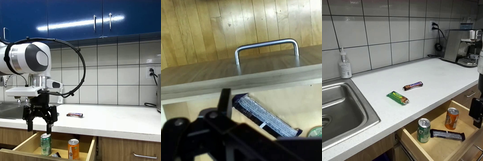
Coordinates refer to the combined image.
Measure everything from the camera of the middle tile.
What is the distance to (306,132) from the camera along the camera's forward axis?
401 millimetres

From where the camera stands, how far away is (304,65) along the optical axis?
0.860ft

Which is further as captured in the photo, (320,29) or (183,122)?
(320,29)

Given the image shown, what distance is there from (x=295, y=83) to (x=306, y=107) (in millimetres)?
142

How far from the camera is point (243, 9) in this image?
3.336 feet

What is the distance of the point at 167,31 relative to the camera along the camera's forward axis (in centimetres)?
107.1

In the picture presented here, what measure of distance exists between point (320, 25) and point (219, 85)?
918 millimetres

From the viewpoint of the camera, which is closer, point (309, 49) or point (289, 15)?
point (309, 49)

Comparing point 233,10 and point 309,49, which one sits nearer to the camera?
point 309,49

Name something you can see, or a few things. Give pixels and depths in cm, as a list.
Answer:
- metal handle (267,43): 31.8 cm

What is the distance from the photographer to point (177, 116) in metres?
0.366

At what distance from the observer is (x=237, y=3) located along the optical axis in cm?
101.1

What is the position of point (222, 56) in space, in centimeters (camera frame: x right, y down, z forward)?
(-10.5, -13.4, 109.1)

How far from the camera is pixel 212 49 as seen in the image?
1083mm

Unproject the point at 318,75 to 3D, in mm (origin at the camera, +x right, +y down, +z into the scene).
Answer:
(103, -7, 259)

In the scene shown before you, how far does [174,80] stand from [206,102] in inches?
4.43

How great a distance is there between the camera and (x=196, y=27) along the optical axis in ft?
3.467

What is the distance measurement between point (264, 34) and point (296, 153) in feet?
3.292
